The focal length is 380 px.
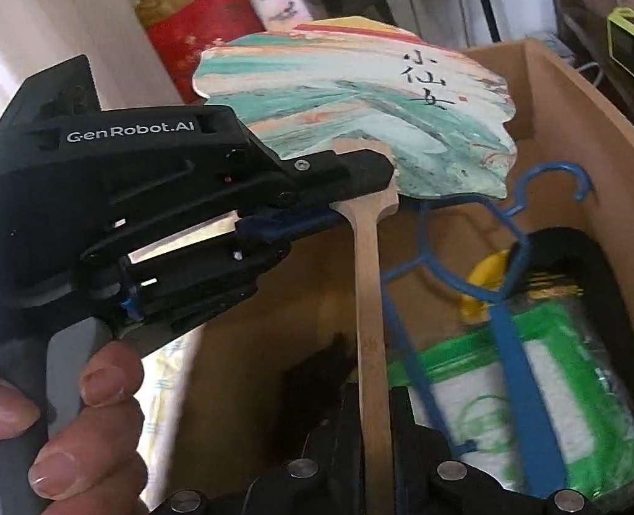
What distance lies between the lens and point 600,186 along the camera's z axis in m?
0.19

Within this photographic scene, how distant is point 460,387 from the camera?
184 millimetres

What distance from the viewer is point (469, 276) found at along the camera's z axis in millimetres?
257

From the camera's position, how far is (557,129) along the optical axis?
0.25 metres

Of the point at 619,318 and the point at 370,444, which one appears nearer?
the point at 370,444

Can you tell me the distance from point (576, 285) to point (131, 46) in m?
0.85

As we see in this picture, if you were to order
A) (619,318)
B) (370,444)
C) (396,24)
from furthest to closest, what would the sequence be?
(396,24)
(619,318)
(370,444)

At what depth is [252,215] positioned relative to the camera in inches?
5.35

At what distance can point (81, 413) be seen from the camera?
0.09 metres

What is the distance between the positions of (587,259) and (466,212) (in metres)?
0.12

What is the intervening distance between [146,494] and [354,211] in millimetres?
146

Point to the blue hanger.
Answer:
(523, 391)

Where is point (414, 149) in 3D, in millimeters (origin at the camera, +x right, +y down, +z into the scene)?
(47, -55, 181)

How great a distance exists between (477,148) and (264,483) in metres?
0.19

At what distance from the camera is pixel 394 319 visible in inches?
8.84

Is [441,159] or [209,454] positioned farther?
[441,159]

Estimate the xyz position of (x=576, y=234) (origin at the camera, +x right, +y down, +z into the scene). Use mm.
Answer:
(180, -21, 222)

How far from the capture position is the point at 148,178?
9.2cm
